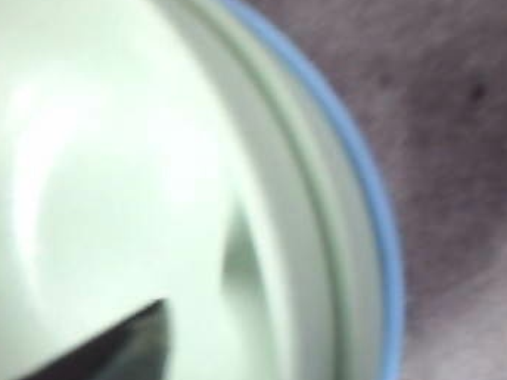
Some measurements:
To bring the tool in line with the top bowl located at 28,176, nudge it left.
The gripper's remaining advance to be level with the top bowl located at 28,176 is 45mm.
